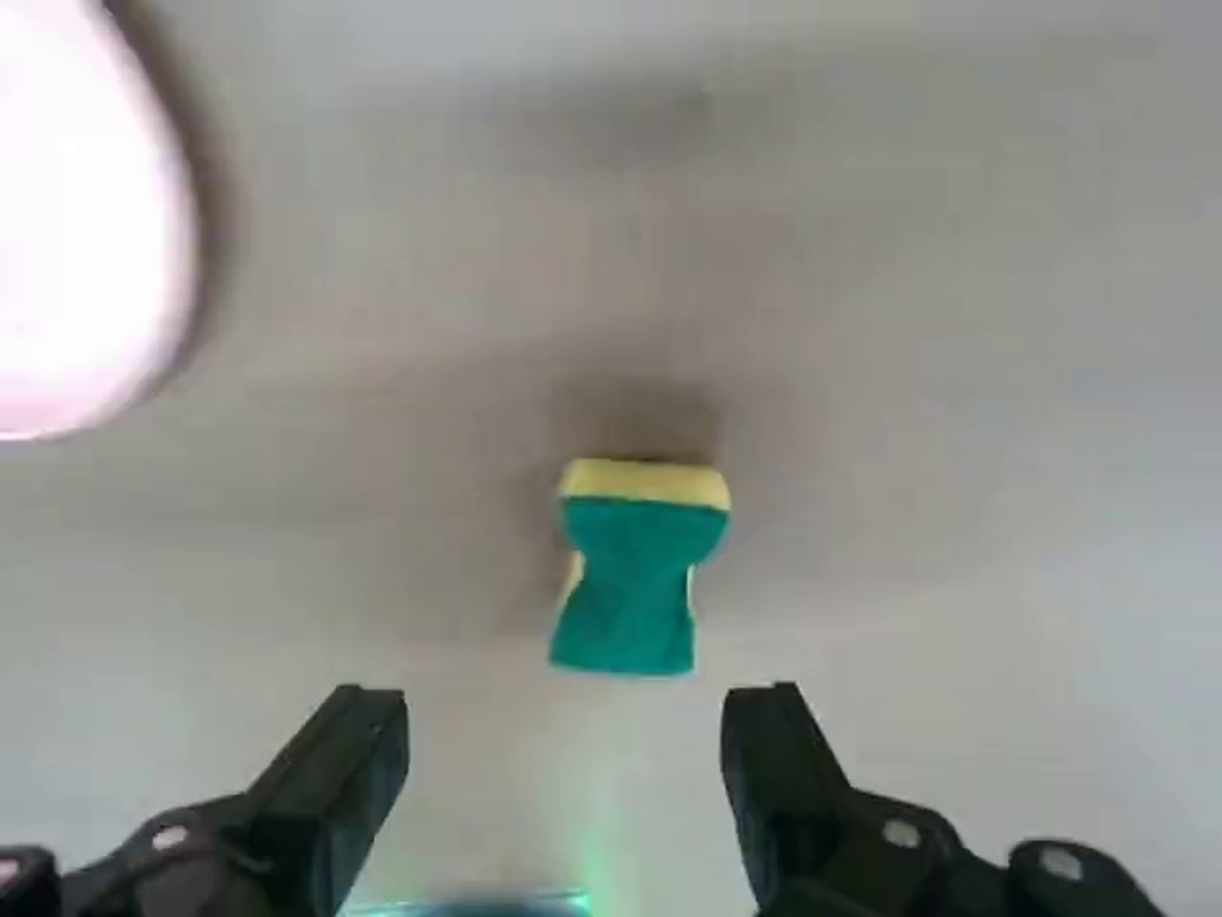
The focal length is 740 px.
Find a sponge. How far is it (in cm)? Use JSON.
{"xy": [638, 566], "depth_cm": 29.3}
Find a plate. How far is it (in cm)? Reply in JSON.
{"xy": [77, 230], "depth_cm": 25.2}
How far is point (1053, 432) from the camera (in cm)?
31.1
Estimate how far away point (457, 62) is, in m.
0.234
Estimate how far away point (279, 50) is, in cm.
23.1
